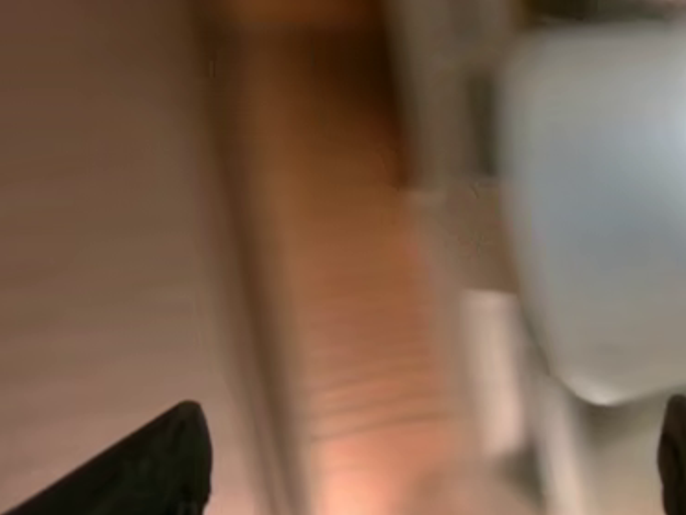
<question>Does the spot at pixel (252, 298) appear deeper in the image than the spot at pixel (508, 85)?
1: No 2: Yes</question>
<answer>2</answer>
<question>Camera distance of the spot at pixel (556, 98)?
1: 84 mm 2: 164 mm</question>
<answer>2</answer>
<question>need distance the spot at pixel (523, 405) to the spot at pixel (556, 98)
1: 182 mm 2: 107 mm</question>
<answer>2</answer>
<question>Verify: the spot at pixel (563, 56) has smaller depth from the camera than the spot at pixel (523, 405).
1: Yes 2: No</question>
<answer>1</answer>
<question>Which lies at the greater depth: the spot at pixel (192, 153) or the spot at pixel (591, 278)?
1: the spot at pixel (192, 153) 2: the spot at pixel (591, 278)</question>
<answer>1</answer>
